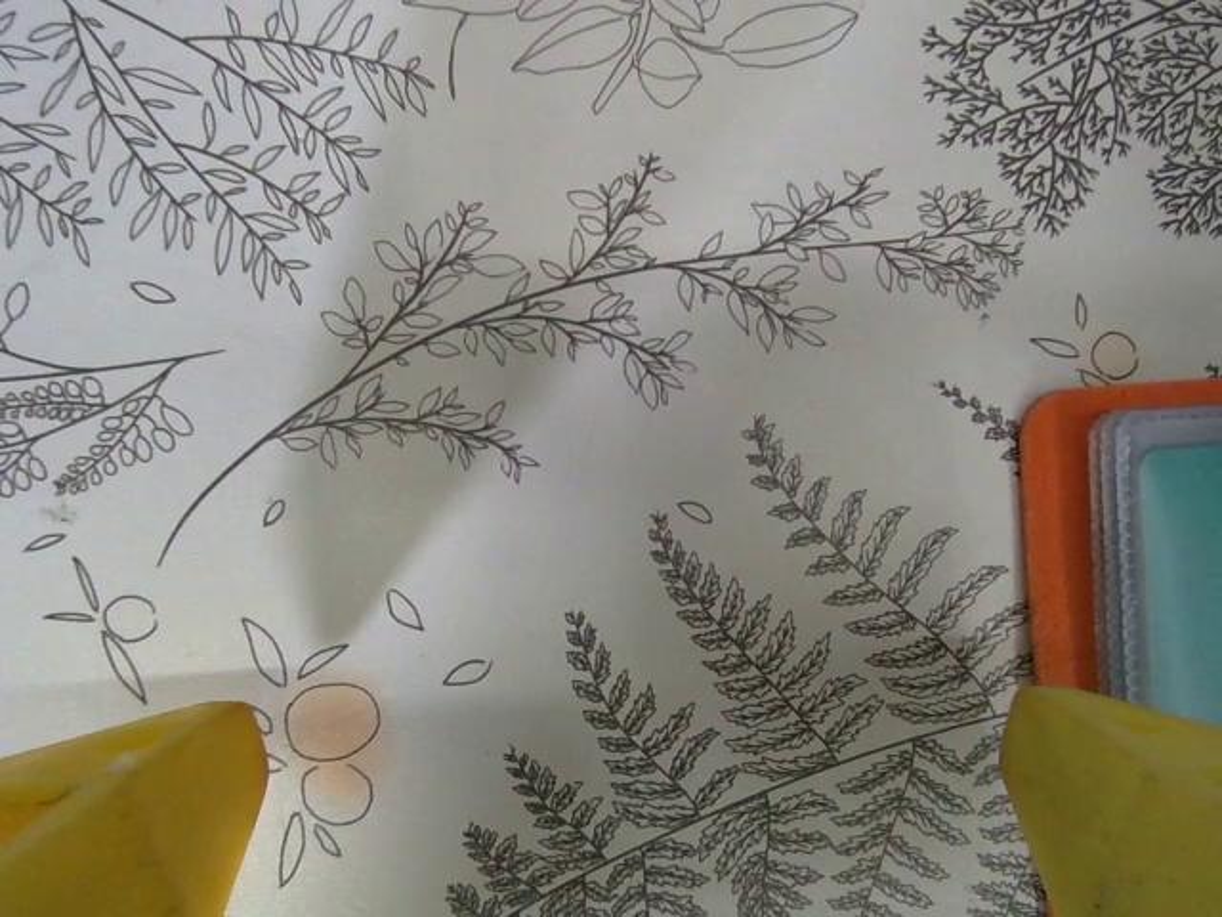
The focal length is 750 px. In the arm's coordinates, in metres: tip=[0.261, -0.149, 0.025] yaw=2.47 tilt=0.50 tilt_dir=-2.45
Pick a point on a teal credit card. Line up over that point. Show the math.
Teal credit card: pixel (1180, 478)
Going straight down, the gripper lands at: (622, 705)
Gap right in the picture ≈ 0.075 m
Gap up in the picture ≈ 0.031 m
Picture right, in the arm's axes = (cos(yaw), sin(yaw)) = (cos(2.47), sin(2.47)) = (-0.783, 0.622)
Picture up, in the arm's axes = (-sin(yaw), cos(yaw)) = (-0.622, -0.783)
Move = gap right × picture right + gap up × picture up = 0.075 × (-0.783, 0.622) + 0.031 × (-0.622, -0.783) = (-0.078, 0.022) m
New position = tip + move = (0.261, -0.149) + (-0.078, 0.022) = (0.183, -0.127) m
Length of the move = √((-0.078)² + 0.022²) = 0.081 m
Already lined up (within 0.02 m)? 0.081 ≥ 0.02, so no
